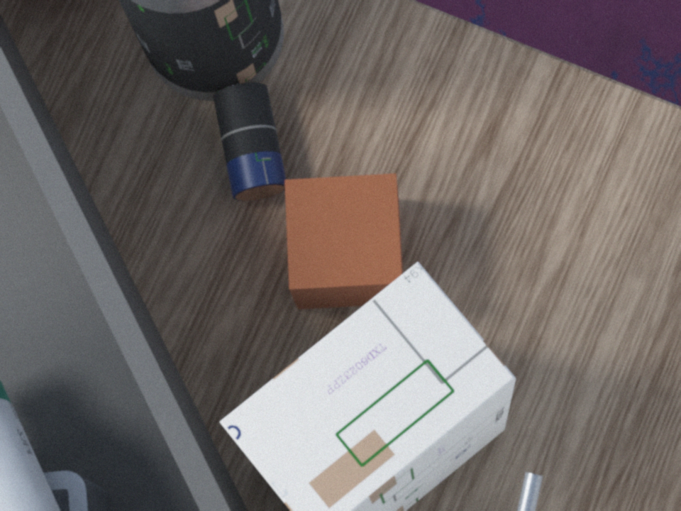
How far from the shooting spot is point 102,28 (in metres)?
0.970

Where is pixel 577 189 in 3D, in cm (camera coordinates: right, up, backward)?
(11.1, 3.1, -94.1)

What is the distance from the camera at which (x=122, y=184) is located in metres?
0.953

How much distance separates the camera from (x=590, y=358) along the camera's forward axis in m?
0.924

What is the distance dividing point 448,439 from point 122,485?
204 mm

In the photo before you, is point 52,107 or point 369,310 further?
point 52,107

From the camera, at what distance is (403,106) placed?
953mm

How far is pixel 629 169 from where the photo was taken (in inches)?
37.06

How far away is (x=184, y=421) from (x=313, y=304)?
5.38 inches

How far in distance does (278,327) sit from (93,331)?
3.38 inches

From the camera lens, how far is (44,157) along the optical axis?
833 millimetres

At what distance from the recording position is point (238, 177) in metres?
0.927

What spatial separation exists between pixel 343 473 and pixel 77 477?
6.02 inches

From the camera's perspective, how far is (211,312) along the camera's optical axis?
3.078ft

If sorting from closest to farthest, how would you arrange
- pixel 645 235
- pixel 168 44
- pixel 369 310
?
pixel 369 310 → pixel 168 44 → pixel 645 235

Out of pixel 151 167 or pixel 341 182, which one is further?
pixel 151 167

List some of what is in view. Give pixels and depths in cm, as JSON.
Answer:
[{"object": "battery", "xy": [250, 141], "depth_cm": 92.7}]

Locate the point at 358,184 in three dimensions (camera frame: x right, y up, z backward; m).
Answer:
(0.008, 0.032, -0.896)
